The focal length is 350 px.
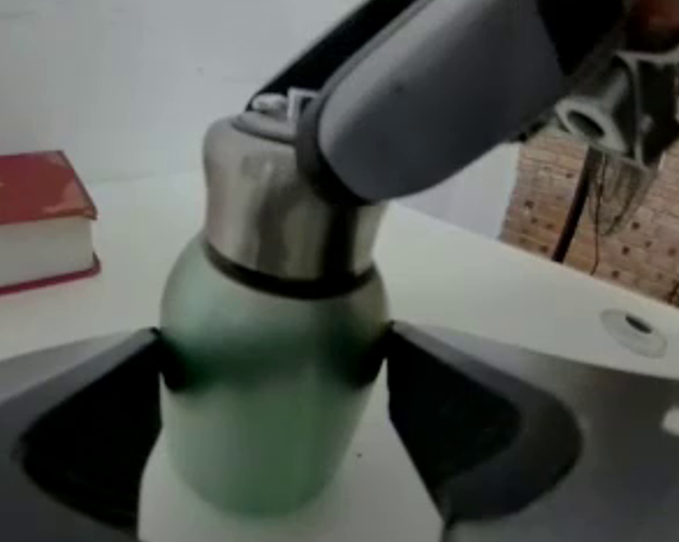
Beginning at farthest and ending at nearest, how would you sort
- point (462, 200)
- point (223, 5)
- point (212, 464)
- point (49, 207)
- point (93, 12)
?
point (462, 200) → point (223, 5) → point (93, 12) → point (49, 207) → point (212, 464)

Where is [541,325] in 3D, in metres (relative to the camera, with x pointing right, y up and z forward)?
(0.163, -0.050, 0.285)

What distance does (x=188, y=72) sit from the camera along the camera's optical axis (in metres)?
0.37

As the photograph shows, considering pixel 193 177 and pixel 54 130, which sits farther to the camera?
pixel 193 177

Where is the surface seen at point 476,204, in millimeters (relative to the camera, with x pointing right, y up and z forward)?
(562, 247, 1414)

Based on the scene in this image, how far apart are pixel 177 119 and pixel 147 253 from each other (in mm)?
226

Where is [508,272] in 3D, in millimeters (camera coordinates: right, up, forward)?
(168, -7, 352)

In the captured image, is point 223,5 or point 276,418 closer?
point 276,418

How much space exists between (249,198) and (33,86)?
1.175 feet

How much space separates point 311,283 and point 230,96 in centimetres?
44.4

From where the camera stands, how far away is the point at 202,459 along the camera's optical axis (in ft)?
0.40

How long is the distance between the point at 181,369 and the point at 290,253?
53mm

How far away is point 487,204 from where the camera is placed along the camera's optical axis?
1.50m

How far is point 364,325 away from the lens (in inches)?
4.25

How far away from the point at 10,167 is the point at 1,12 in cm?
16.0

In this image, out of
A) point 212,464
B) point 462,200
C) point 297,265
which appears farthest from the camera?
point 462,200

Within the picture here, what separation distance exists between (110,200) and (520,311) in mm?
409

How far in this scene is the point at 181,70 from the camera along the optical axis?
14.03 inches

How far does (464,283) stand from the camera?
320 millimetres

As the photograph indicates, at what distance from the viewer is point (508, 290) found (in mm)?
321

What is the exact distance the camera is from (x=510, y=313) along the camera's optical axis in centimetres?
29.3

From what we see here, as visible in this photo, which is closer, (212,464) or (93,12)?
(212,464)

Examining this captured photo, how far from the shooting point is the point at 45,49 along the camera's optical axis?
221 mm
